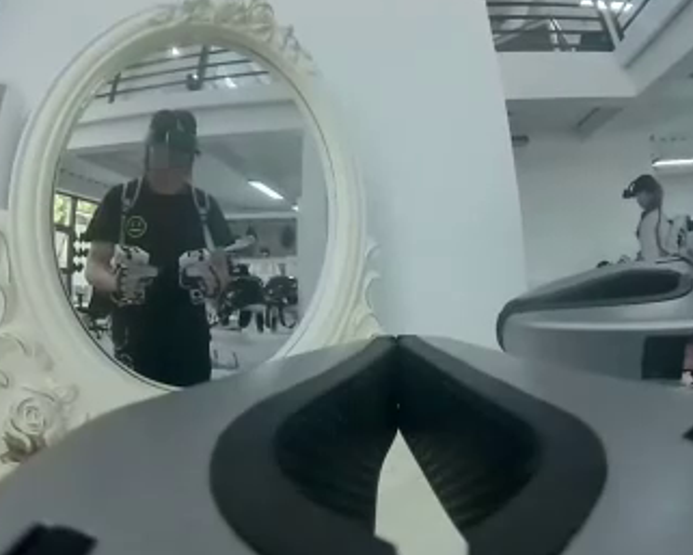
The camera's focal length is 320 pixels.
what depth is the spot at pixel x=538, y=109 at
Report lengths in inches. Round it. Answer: about 101 inches
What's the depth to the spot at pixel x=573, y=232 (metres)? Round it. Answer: about 3.30 metres
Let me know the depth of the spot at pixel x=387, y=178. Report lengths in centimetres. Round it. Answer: about 98 centimetres
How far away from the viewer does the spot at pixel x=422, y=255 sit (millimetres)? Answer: about 983 millimetres
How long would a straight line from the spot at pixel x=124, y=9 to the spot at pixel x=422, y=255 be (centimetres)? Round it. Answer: about 173 centimetres
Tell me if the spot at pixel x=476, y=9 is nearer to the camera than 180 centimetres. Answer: yes
